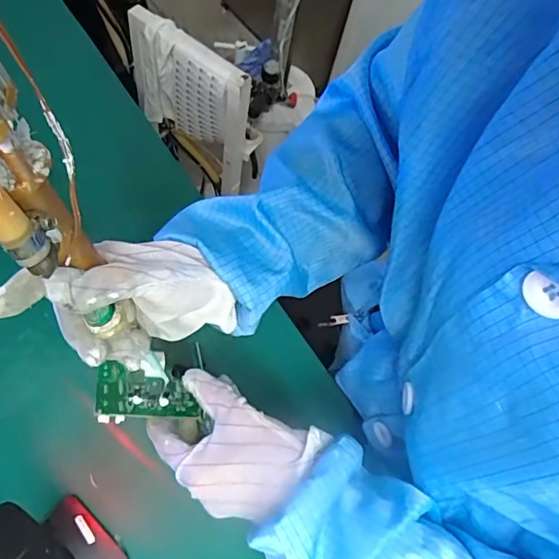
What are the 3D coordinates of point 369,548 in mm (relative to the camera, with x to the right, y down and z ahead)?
(42, 141, 287)

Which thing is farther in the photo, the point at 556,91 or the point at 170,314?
the point at 170,314

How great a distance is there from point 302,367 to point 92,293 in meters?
0.288

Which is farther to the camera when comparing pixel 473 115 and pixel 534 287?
pixel 473 115

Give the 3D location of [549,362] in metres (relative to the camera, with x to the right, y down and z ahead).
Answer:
(0.099, 0.031, 0.221)

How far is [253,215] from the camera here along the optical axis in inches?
13.21

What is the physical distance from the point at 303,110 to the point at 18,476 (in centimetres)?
83.5

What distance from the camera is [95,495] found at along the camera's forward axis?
0.449m

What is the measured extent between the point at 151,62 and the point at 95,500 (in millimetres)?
648

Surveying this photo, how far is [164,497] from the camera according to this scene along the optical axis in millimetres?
461

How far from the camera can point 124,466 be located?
0.468 m

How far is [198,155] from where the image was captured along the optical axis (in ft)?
3.436

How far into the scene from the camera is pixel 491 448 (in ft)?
0.833

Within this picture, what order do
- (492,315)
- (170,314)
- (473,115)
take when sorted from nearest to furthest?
(492,315)
(473,115)
(170,314)

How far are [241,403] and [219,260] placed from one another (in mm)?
102

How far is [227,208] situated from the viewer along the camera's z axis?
1.141 feet

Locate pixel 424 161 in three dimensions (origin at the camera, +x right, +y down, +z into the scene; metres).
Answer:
(0.075, -0.066, 0.297)

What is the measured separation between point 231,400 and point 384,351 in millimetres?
161

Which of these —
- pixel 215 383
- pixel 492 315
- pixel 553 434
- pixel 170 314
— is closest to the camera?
pixel 553 434

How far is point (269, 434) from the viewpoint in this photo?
0.326 meters

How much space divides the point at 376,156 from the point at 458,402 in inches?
7.34

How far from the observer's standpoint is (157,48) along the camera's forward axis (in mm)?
750

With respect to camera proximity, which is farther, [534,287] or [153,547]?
[153,547]
